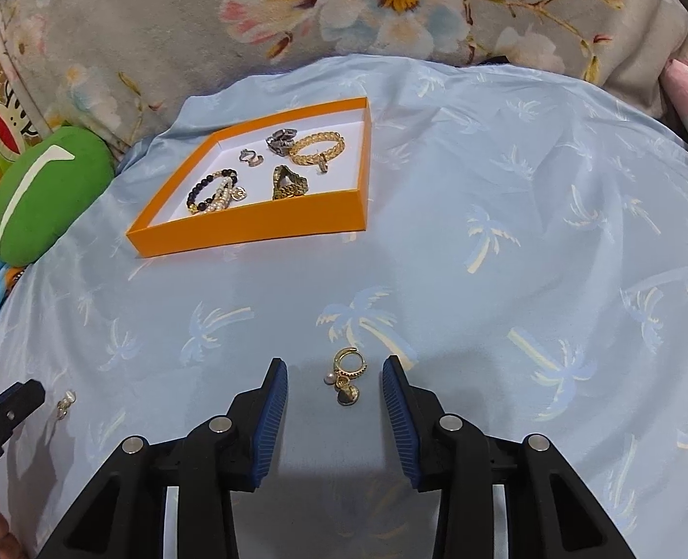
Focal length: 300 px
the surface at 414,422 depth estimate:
78 millimetres.
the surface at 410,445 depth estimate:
74 millimetres.
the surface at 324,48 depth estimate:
366 millimetres.
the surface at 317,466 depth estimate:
103 millimetres.
